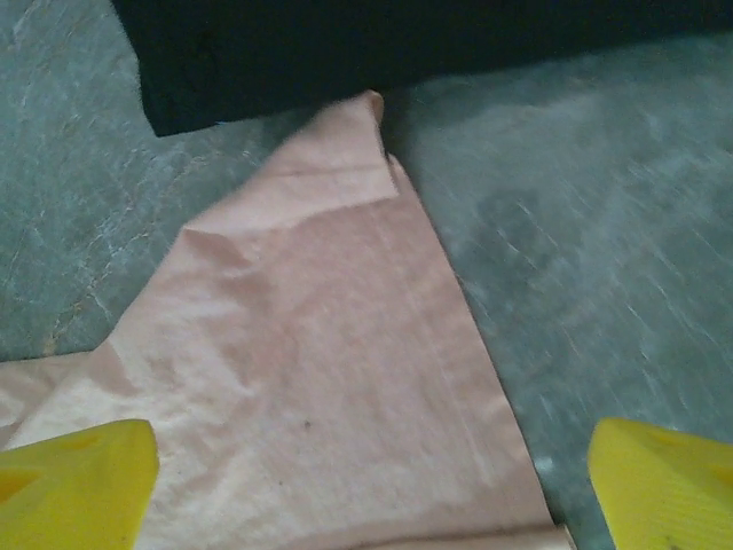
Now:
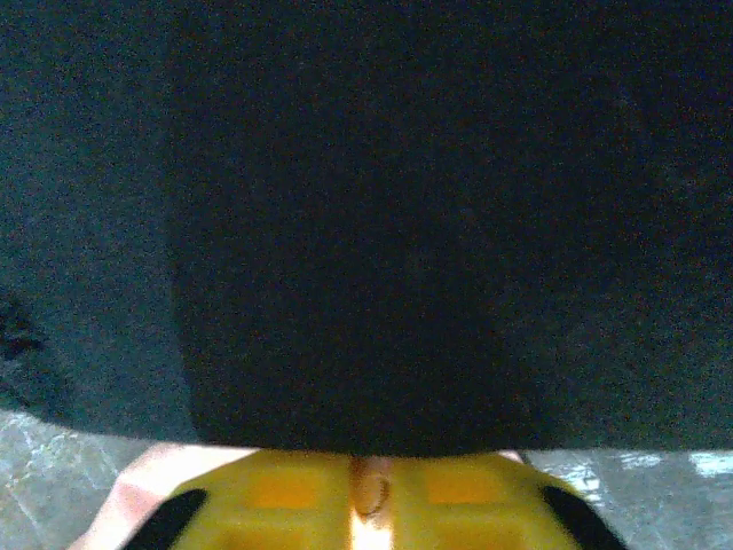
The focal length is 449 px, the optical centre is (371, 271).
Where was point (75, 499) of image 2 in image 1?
[140, 283]
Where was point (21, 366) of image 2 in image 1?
[200, 66]
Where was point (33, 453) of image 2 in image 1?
[112, 256]
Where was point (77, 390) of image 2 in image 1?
[221, 78]
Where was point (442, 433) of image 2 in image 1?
on the gripper
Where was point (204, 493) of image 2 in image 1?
on the gripper
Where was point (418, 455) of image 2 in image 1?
on the gripper
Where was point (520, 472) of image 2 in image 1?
on the gripper
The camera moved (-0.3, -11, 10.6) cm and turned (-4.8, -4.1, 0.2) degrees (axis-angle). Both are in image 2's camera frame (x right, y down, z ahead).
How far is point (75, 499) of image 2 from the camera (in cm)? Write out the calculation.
In image 1: (140, 283)
Lens distortion: small
Corrected for the turn = (140, 283) rotated by (4.8, 4.1, -0.2) degrees = (179, 246)
Shift in y = 246 − 499 = -253 px
Pixels from centre = 246 − 271 = -25 px
Depth = (focal length × move down − pixels from centre × move ahead) ÷ shift = (449 × (-11) − (-25) × 10.6) ÷ (-253) = (-4939 − (-265)) ÷ (-253) = -4674 ÷ (-253) = 18.5 cm
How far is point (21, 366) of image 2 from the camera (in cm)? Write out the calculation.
In image 1: (200, 66)
Lens distortion: small
Corrected for the turn = (200, 66) rotated by (4.8, 4.1, -0.2) degrees = (229, 25)
Shift in y = 25 − 366 = -341 px
Pixels from centre = 25 − 271 = -246 px
Depth = (focal length × move down − pixels from centre × move ahead) ÷ shift = (449 × (-11) − (-246) × 10.6) ÷ (-341) = (-4939 − (-2607.6)) ÷ (-341) = -2331.4 ÷ (-341) = 6.8 cm
